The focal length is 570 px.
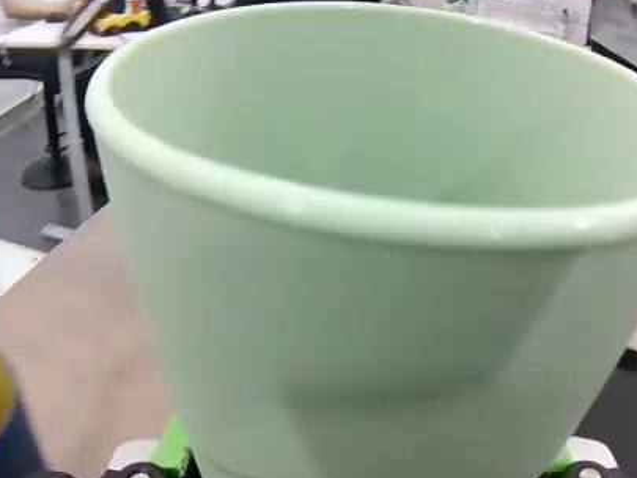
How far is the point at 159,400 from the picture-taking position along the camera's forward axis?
36.4 centimetres

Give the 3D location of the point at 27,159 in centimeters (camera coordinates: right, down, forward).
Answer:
(-148.7, -40.2, 261.4)

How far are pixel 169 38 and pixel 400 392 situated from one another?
0.222 ft

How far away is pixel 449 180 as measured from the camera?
0.122 m

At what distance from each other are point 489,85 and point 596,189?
1.24 inches

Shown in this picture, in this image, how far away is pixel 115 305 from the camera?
0.441 m

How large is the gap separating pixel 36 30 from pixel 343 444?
2061 mm

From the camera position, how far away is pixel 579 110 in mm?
95

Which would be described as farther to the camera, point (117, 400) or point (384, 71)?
point (117, 400)

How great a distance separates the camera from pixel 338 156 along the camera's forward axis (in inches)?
4.87

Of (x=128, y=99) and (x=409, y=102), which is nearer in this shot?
(x=128, y=99)

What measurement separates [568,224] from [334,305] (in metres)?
0.022

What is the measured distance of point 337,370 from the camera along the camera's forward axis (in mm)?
56

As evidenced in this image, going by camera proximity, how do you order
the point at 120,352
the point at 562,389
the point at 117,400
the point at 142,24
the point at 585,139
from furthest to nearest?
the point at 142,24
the point at 120,352
the point at 117,400
the point at 585,139
the point at 562,389

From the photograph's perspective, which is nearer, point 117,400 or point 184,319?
point 184,319

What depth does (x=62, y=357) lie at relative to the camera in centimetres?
38.7

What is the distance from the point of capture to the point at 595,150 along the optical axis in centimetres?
9.2

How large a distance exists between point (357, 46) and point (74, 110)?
1.918 meters

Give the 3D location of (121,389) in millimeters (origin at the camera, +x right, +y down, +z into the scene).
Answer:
(-138, 103, 369)

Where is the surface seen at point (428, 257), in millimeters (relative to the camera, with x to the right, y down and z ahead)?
(9, 1, 45)

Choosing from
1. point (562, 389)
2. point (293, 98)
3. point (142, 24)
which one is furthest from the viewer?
point (142, 24)

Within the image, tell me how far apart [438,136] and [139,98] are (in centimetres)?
6.5

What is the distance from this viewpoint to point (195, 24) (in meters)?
0.093
